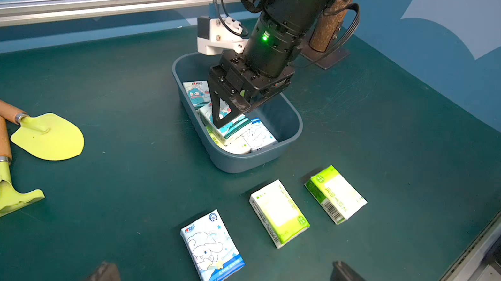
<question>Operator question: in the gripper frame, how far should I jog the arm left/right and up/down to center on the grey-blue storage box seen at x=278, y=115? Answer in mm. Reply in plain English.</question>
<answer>It's 98 millimeters right and 47 millimeters down in the gripper's frame.</answer>
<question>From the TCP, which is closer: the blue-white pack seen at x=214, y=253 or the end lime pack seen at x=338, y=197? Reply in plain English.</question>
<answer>Should be the blue-white pack.</answer>
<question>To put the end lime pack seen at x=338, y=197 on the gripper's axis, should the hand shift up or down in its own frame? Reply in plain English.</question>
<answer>For pointing at the end lime pack seen at x=338, y=197, the required vertical shift in the tool frame is down.</answer>
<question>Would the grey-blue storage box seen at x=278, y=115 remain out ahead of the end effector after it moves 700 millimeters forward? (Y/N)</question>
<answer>N</answer>
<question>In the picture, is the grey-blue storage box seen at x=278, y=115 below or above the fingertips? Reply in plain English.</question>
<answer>In the picture, the grey-blue storage box seen at x=278, y=115 is above the fingertips.</answer>
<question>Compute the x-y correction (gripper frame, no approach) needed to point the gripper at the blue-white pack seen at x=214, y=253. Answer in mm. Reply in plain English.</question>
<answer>To line the gripper up with the blue-white pack seen at x=214, y=253 in its own frame, it should move 11 millimeters left and 132 millimeters down.</answer>
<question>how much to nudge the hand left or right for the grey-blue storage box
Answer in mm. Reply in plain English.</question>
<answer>Around 98 millimeters right.</answer>
